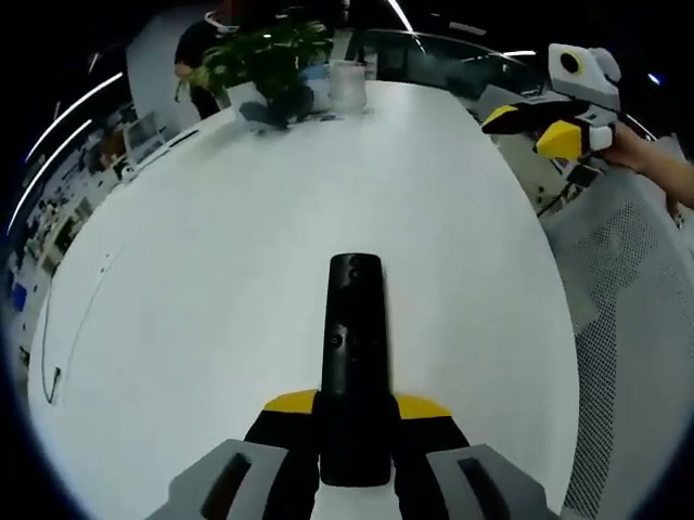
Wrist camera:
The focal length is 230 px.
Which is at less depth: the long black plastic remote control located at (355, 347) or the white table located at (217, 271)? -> long black plastic remote control
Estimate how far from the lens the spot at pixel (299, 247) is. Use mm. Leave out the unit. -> 192
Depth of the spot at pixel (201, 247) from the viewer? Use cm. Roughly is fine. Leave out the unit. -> 20
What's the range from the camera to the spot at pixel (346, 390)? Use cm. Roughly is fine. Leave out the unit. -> 11
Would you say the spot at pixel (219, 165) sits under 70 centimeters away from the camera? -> Yes.
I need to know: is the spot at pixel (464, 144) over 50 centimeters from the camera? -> No.
